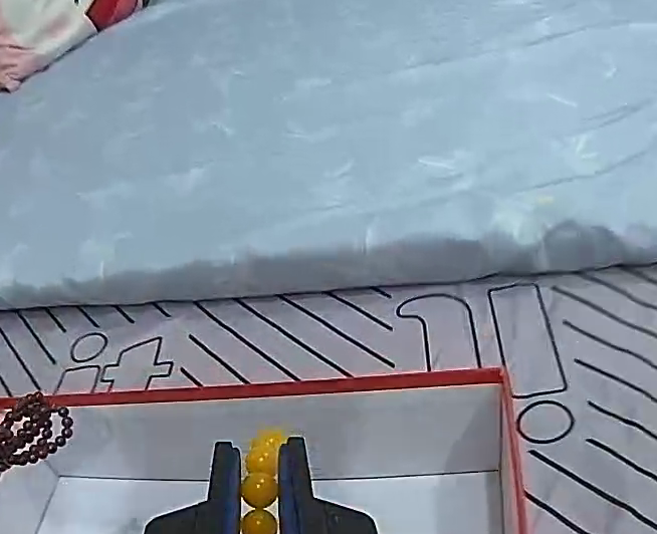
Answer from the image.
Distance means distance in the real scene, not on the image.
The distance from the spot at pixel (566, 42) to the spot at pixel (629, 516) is 428 mm.
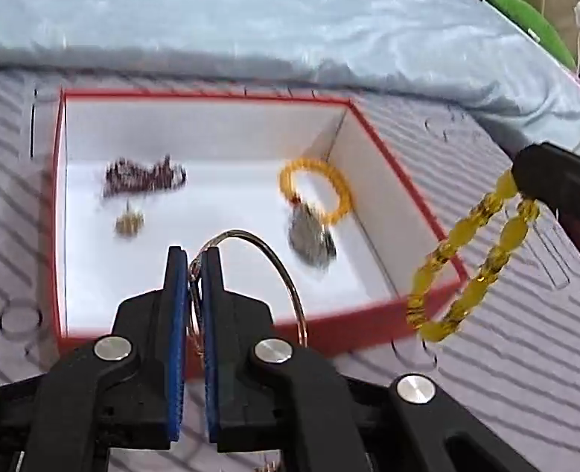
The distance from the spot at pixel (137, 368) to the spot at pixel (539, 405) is 330 mm.
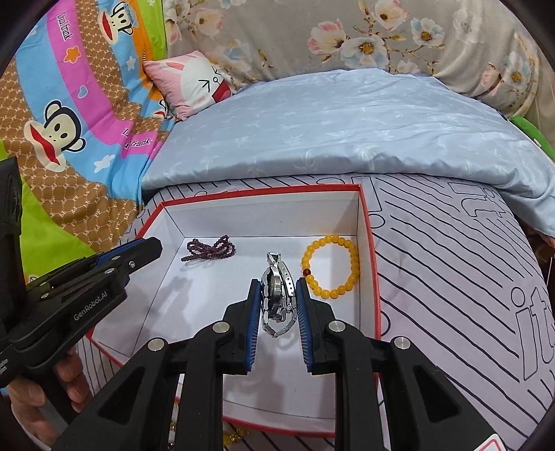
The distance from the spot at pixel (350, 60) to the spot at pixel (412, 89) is 343 mm.
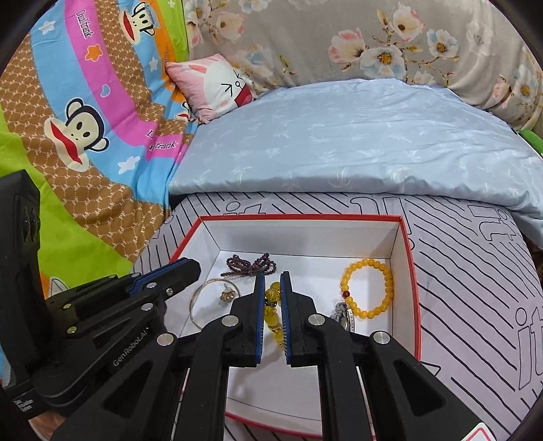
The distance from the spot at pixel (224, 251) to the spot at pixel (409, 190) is 287 mm.
